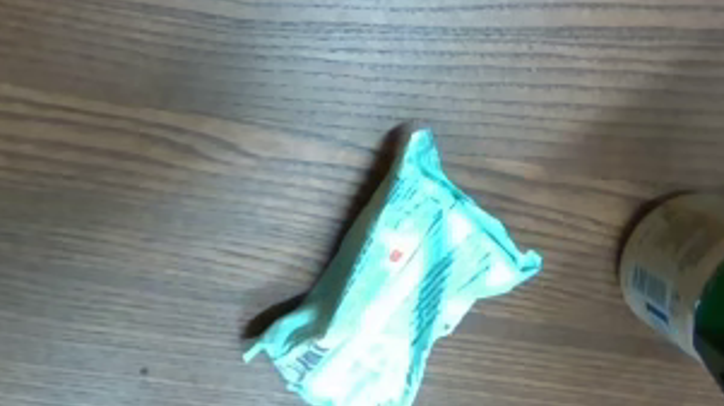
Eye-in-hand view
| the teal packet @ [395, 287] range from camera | 32.1 centimeters |
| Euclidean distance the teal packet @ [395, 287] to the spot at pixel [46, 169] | 14.9 centimeters |
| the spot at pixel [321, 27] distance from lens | 31.6 centimeters |
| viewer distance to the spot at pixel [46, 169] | 30.7 centimeters |
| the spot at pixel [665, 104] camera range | 35.7 centimeters |
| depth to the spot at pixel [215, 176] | 32.2 centimeters |
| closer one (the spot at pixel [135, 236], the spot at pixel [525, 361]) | The spot at pixel [135, 236] |
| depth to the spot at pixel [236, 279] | 33.6 centimeters |
